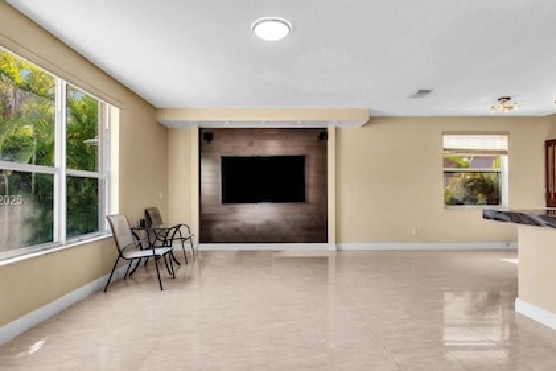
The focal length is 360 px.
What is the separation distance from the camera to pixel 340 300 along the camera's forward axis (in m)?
3.77

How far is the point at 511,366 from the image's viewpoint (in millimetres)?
2279

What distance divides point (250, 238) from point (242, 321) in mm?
4187

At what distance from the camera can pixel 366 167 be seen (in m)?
7.35

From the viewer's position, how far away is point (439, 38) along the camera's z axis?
11.9ft

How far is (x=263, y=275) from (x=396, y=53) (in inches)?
128

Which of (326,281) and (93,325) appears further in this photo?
(326,281)

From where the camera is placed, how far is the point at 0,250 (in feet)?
9.54

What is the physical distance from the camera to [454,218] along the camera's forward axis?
729 cm

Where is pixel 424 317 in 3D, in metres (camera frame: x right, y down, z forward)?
(1.34, 1.22, 3.22)

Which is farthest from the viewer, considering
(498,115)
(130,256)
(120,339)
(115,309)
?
(498,115)

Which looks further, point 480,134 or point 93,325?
point 480,134

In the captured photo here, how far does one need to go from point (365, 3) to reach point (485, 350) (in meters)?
2.79

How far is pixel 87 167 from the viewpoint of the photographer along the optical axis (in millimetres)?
4402

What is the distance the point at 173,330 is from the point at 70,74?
285cm

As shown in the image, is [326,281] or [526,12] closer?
[526,12]

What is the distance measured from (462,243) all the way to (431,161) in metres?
1.79

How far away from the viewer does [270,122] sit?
6.78m

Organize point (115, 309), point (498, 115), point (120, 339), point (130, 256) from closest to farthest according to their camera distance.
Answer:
1. point (120, 339)
2. point (115, 309)
3. point (130, 256)
4. point (498, 115)

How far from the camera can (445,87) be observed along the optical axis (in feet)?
17.4

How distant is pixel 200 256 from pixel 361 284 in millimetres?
3189

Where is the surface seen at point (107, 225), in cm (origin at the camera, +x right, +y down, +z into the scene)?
(-229, 54, 477)

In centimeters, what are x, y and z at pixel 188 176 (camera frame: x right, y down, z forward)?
(-182, -17, 725)
